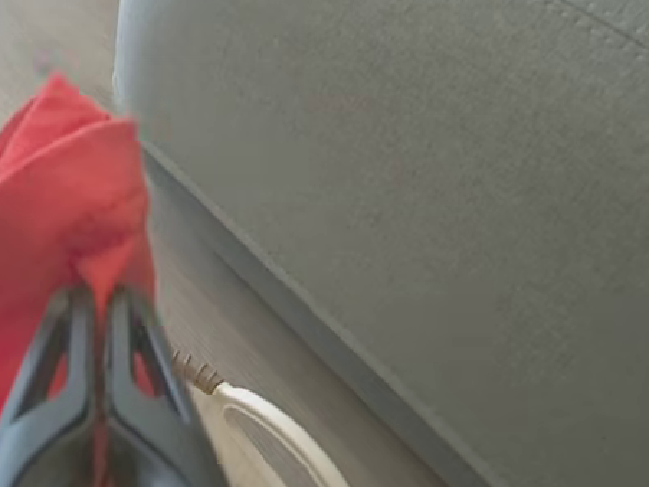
(1) Give the depth of the spot at (553, 32) relative to the camera. Reply in plain English.
Solution: It's about 0.334m away.
(2) Give the depth of the grey seat seen at (573, 160) relative to the camera. Reply in plain English.
Solution: It's about 0.339m away.
(3) Give the depth of the spot at (635, 430) relative to the camera. Reply in plain English.
Solution: It's about 0.365m away.
(4) Give the depth of the spot at (396, 54) relative to the camera. Reply in plain English.
Solution: It's about 0.363m away.
(5) Give the depth of the spot at (311, 88) relative to the camera. Reply in plain English.
Solution: It's about 0.399m away.
(6) Give the depth of the spot at (15, 15) relative to the camera. Reply in plain English.
Solution: It's about 0.763m away.
(7) Length of the straight line joining the spot at (311, 88) and the grey seat seen at (573, 160)? Reply in plain English.
Solution: Close to 0.135m.
